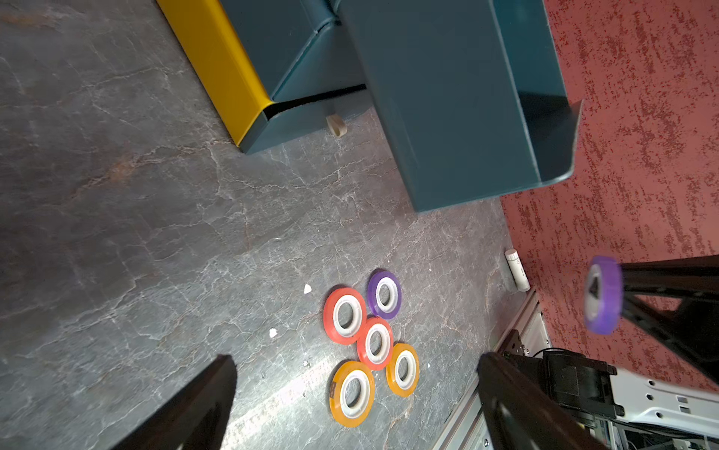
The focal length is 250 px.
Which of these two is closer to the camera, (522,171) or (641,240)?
(522,171)

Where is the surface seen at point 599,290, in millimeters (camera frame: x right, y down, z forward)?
(170, 44, 176)

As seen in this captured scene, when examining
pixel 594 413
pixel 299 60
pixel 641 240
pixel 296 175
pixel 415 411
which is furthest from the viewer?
pixel 641 240

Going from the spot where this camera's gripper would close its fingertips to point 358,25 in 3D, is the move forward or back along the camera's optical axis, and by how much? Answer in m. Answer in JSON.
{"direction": "forward", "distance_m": 0.020}

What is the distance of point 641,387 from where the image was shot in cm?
33.3

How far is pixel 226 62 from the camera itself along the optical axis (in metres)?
0.18

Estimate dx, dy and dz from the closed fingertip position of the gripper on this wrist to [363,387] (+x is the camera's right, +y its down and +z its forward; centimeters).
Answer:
(0.7, 11.2, 17.2)

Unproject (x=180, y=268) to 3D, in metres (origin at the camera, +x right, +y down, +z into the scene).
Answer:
(-0.132, 0.031, 0.189)

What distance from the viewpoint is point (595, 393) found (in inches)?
13.83

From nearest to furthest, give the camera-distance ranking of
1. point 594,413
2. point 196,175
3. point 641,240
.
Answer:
1. point 196,175
2. point 594,413
3. point 641,240

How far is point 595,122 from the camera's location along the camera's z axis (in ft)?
1.82

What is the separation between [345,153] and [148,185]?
0.672ft

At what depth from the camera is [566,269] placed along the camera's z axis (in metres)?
0.64

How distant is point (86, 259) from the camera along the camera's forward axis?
158 millimetres

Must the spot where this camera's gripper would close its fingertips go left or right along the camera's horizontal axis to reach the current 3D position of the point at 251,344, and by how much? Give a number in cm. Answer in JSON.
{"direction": "left", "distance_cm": 8.8}

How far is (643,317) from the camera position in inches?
7.19

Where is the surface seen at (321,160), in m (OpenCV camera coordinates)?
(-0.042, -0.069, 0.297)

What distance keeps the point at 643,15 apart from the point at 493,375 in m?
0.77

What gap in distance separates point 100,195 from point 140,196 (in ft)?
0.07

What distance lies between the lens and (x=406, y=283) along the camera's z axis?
35.5cm

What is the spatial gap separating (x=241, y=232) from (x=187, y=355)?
0.306 feet

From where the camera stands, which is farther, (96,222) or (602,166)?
(602,166)

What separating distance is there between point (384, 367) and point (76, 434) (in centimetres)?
24.4

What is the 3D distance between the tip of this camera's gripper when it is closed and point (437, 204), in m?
0.08

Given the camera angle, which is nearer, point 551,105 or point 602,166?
point 551,105

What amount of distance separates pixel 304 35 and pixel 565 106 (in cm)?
22.4

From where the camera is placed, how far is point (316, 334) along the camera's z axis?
0.25 m
